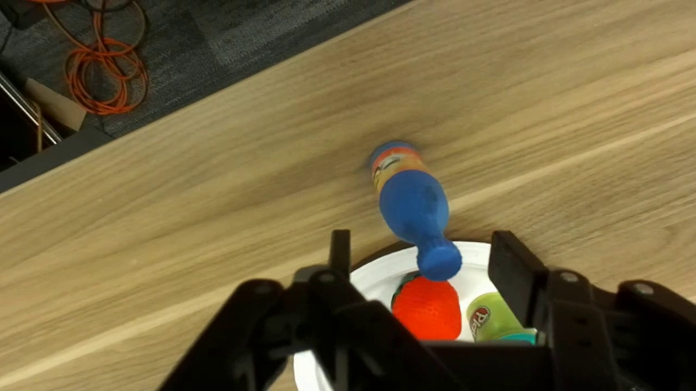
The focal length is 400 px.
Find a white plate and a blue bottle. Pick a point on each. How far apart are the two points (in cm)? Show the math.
White plate: at (376, 278), depth ≈ 26.6 cm
Blue bottle: at (414, 208), depth ≈ 17.7 cm
Difference in the image plane ≈ 5.1 cm
Depth difference = 26.6 - 17.7 = 8.9 cm
Total distance = √(difference in the image plane² + depth difference²) = √(5.1² + 8.9²) = 10.3 cm
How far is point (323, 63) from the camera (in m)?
0.224
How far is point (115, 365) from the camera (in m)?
0.313
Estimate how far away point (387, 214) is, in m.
0.190
